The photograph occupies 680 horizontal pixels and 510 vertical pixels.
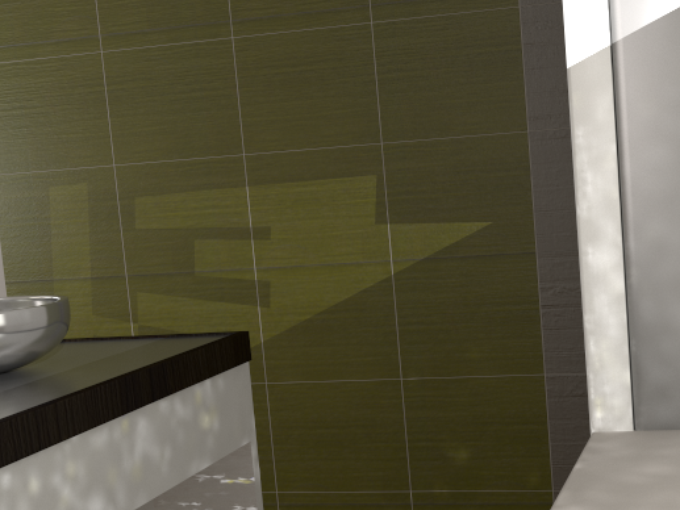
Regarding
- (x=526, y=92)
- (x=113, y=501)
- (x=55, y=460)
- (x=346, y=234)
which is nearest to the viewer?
(x=55, y=460)

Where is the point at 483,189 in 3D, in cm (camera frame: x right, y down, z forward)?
(49, -22, 400)

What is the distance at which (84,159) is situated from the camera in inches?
177

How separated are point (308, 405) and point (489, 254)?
34.9 inches

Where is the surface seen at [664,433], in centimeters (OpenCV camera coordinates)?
(36, 20, 126)

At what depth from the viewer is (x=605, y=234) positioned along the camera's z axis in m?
1.27

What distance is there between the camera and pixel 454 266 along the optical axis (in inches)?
160

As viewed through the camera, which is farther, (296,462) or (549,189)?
(296,462)

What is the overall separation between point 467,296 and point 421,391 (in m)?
0.39

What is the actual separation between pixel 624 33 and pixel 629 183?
0.16m

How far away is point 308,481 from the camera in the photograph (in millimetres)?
4320

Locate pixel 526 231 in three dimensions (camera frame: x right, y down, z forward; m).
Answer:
(0.64, -0.08, 3.96)

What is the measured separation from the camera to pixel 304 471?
4323mm

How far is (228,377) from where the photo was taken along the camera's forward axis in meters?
2.03

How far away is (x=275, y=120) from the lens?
423 cm

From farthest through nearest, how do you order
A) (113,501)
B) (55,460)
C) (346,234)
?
1. (346,234)
2. (113,501)
3. (55,460)

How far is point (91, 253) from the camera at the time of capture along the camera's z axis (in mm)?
4531

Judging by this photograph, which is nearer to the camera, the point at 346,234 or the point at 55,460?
the point at 55,460

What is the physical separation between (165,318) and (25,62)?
1.09m

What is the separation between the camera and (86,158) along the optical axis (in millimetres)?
4503

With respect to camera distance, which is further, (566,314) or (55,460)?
(566,314)

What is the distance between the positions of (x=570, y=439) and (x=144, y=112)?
76.7 inches

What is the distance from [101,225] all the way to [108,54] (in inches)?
24.8
